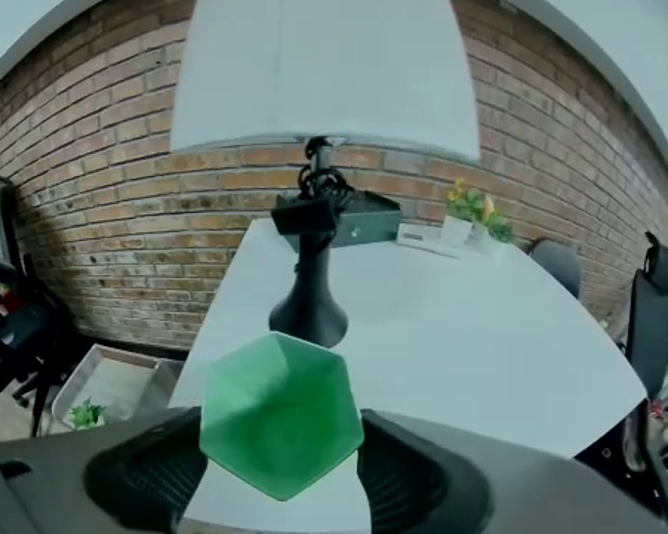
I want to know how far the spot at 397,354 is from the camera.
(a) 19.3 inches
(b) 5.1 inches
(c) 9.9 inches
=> (c) 9.9 inches
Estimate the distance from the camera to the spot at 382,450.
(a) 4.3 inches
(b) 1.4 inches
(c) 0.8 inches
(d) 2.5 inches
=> (d) 2.5 inches
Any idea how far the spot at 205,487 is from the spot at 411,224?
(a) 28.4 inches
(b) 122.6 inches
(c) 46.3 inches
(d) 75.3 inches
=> (a) 28.4 inches
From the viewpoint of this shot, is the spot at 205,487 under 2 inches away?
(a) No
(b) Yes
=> (a) No
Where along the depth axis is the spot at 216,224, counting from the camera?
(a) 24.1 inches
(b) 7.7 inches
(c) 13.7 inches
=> (a) 24.1 inches
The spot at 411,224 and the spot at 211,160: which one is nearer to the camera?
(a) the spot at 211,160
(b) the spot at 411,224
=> (a) the spot at 211,160
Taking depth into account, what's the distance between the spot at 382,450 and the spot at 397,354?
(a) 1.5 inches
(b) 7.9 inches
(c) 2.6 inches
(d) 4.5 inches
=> (b) 7.9 inches
